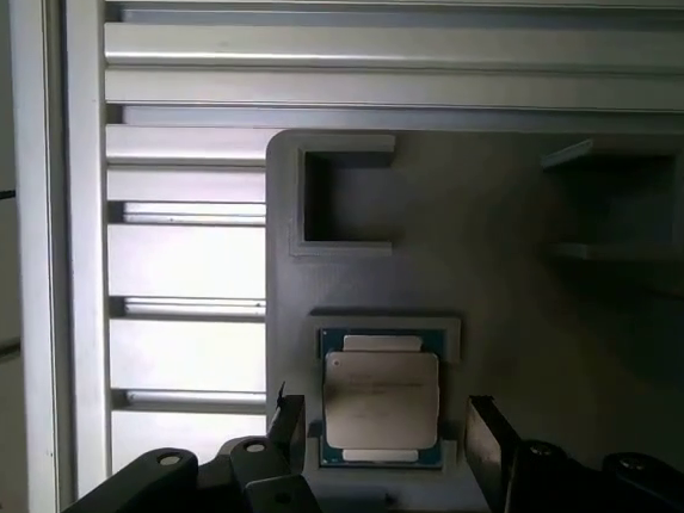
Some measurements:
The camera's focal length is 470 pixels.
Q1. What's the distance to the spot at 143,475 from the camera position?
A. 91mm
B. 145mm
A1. A

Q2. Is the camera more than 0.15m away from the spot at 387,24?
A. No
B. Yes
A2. B

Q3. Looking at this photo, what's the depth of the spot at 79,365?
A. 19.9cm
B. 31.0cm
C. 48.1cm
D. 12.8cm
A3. A

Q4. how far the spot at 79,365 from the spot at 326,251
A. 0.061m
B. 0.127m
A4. B

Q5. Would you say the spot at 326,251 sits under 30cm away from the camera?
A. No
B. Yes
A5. B

